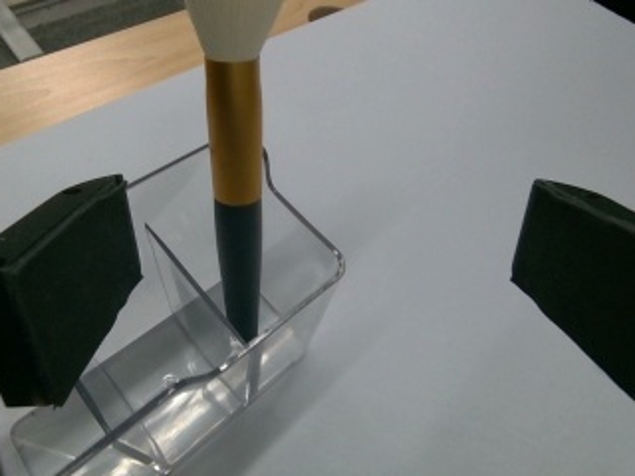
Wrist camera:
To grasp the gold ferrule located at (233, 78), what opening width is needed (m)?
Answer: 0.016 m.
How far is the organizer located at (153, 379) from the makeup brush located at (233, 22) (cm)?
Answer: 15.6 cm.
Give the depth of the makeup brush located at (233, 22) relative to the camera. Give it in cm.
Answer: 11.1 cm.
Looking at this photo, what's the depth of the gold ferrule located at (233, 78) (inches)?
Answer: 4.8 in.
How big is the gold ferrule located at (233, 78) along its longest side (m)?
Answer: 0.044 m.
